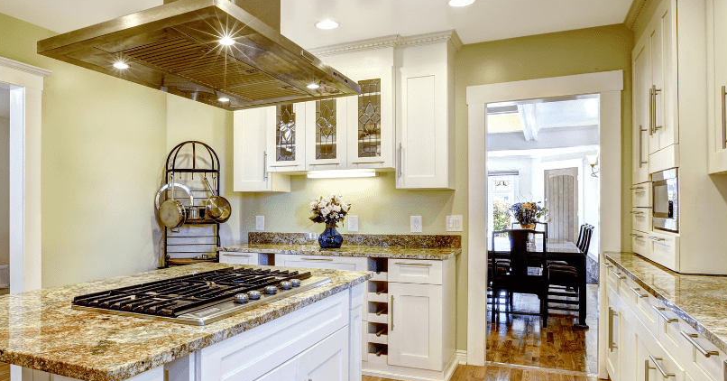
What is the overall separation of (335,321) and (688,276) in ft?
5.12

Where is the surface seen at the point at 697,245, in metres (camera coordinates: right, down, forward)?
(1.46, 0.25, 2.44)

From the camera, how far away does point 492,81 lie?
3854 millimetres

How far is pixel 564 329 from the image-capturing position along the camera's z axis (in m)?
5.08

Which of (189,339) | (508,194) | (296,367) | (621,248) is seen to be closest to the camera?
(189,339)

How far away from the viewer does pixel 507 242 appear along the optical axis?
8.94 metres

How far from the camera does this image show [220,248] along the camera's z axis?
12.4 feet

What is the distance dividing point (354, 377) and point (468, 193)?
1964 mm

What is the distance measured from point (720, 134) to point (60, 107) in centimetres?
371

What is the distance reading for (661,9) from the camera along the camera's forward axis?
2.76 meters

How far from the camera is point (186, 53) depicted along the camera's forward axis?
5.38 ft

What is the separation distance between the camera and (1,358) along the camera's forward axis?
1015mm

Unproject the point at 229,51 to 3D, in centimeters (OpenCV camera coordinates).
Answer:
(-45, -46, 164)

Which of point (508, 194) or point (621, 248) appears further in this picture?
point (508, 194)

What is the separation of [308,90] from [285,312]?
101cm

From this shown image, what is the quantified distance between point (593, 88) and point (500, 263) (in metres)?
2.20

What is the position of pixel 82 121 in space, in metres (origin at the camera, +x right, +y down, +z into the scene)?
(-2.04, -0.50, 3.44)

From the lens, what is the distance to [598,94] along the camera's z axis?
11.9ft

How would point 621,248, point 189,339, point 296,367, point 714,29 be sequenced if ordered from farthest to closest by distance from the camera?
point 621,248 > point 714,29 > point 296,367 > point 189,339

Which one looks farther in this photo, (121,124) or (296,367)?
(121,124)

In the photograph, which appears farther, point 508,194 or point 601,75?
point 508,194

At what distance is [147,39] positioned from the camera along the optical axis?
4.86ft

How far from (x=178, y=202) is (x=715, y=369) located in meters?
3.41
